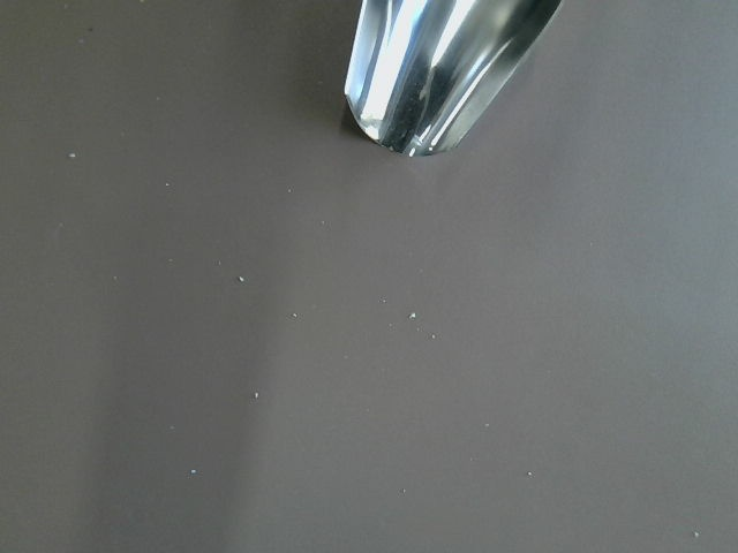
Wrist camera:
Where along the depth axis is the surface at (20, 177), counting from the camera in cm? Answer in a sentence.
Answer: The camera sees the surface at (20, 177) at a depth of 30.2 centimeters.
Give me the depth of the surface at (303, 199). Report lengths in cm. Answer in a sentence.
Answer: The z-distance from the camera to the surface at (303, 199) is 30.7 centimeters.
Judging from the image, how far is the surface at (486, 360) from the surface at (665, 222) in cm? Answer in a sentence.
Answer: A string stretched from the surface at (486, 360) to the surface at (665, 222) would measure 13.3 centimeters.
what depth is the surface at (120, 298) at
Report lengths in cm. Answer in a sentence.
Answer: The depth of the surface at (120, 298) is 30.8 centimeters.
So how far is the surface at (321, 244) from the surface at (20, 177) in cm? Answer in a sentence.
Answer: A straight line from the surface at (321, 244) to the surface at (20, 177) would be 17.5 centimeters long.
What's the straight distance from the surface at (466, 427) over to the surface at (303, 199) in cm? Reply in plain English.
Answer: Straight-line distance, the surface at (466, 427) to the surface at (303, 199): 16.6 centimeters.
If I'm looking through this camera, how far away is the surface at (466, 427) in cm? Answer in a sentence.
Answer: By my estimate, the surface at (466, 427) is 31.9 centimeters from the camera.
Find the distance between the surface at (665, 222) and the camera. Report lengths in cm. Answer in a sentence.
Answer: The surface at (665, 222) has a depth from the camera of 31.4 centimeters.
